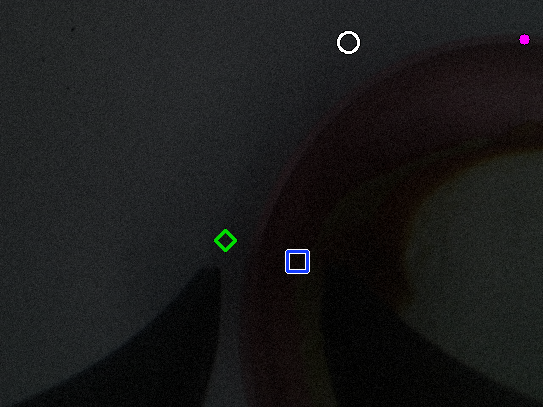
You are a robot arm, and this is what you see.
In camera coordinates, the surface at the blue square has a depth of 6.3 inches.
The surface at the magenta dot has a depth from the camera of 6.4 inches.
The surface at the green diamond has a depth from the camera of 7.0 inches.
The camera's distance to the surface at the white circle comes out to 7.3 inches.
